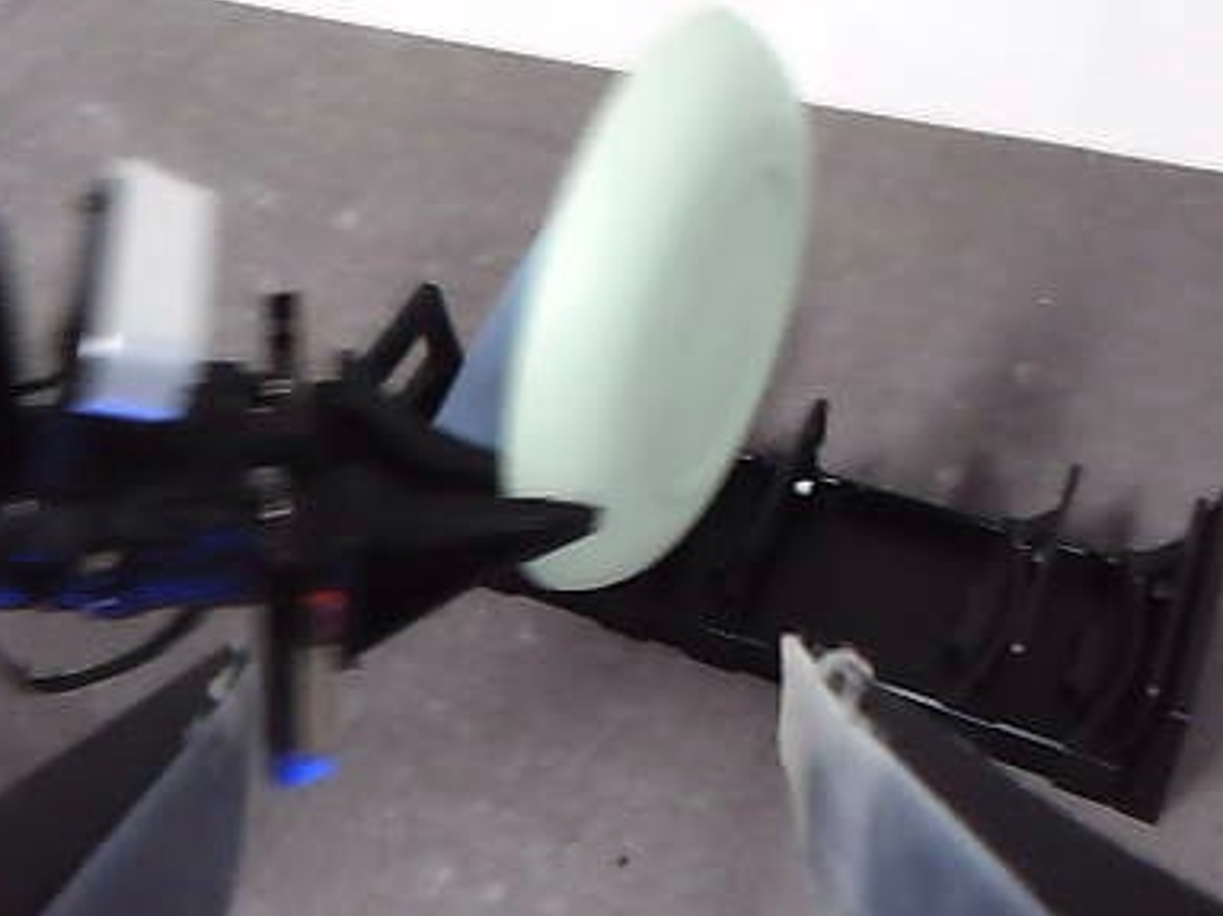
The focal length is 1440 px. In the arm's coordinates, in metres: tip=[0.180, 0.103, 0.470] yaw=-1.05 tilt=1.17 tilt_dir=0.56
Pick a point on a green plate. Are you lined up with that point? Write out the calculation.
Green plate: pixel (665, 298)
Going straight down, the gripper lands: below the picture
Error right in the picture ≈ 0.020 m
Error up in the picture ≈ 0.271 m
Picture right, in the arm's axes = (cos(yaw), sin(yaw)) = (cos(-1.05), sin(-1.05)) = (0.498, -0.867)
Picture up, in the arm's axes = (-sin(yaw), cos(yaw)) = (0.867, 0.498)
Move = error right * picture right + error up * picture up = 0.020 * (0.498, -0.867) + 0.271 * (0.867, 0.498) = (0.245, 0.118) m
Target = tip + move = (0.180, 0.103) + (0.245, 0.118) = (0.425, 0.221) m
Length of the move = sqrt(0.245^2 + 0.118^2) = 0.272 m
Lined up (within 0.02 m)? 0.272 >= 0.02, so no
